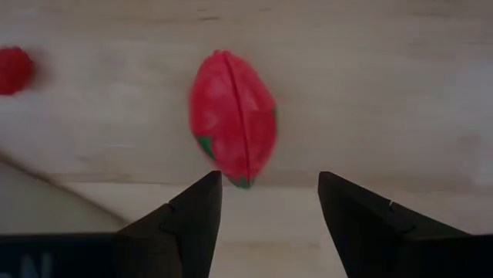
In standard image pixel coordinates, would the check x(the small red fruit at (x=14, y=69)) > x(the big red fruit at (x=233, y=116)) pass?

No

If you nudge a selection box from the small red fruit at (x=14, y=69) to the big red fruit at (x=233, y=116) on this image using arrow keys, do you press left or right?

Right

